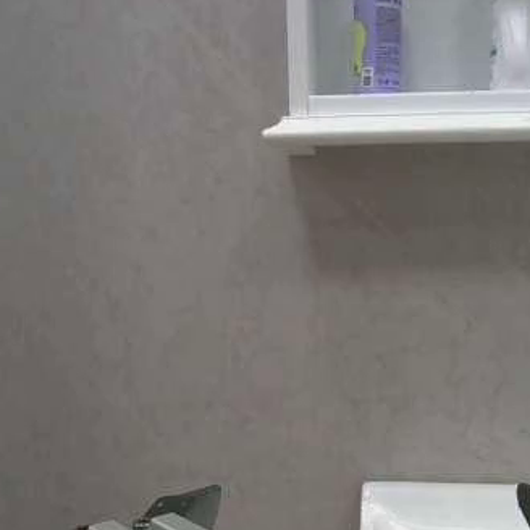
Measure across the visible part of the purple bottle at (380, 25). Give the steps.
Real size ≈ 4.4 cm
Opposite edges: (353, 25), (401, 25)
Size in pixels = 401 − 353 = 48 px
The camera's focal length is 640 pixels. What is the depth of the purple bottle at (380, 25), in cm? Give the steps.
Depth = focal length × real size ÷ size in pixels = 640 × 4.4 ÷ 48 = 58.7 cm
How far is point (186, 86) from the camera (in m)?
0.667
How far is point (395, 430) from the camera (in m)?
0.728
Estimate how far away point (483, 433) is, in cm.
71.9
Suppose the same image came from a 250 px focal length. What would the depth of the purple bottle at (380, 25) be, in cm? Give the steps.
Depth = focal length × real size ÷ size in pixels = 250 × 4.4 ÷ 48 = 22.9 cm
